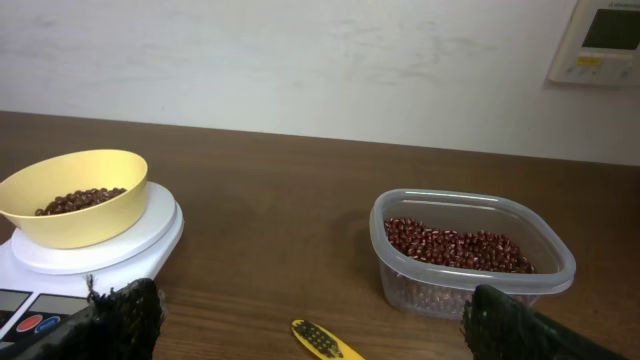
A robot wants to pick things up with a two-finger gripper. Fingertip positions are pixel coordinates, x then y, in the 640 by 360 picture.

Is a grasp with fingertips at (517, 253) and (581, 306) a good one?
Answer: No

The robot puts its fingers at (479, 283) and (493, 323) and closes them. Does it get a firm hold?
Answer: Yes

